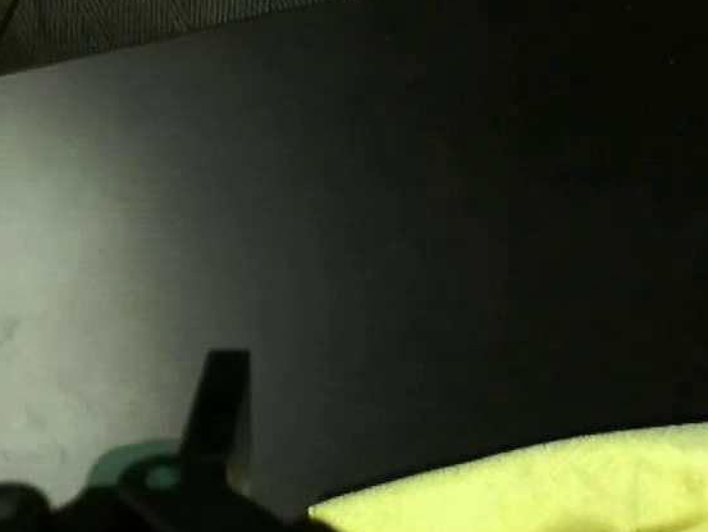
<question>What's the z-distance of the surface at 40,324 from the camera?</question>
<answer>About 588 mm</answer>
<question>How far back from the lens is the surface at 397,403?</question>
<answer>About 569 mm</answer>
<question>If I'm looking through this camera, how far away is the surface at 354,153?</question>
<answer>About 538 mm</answer>
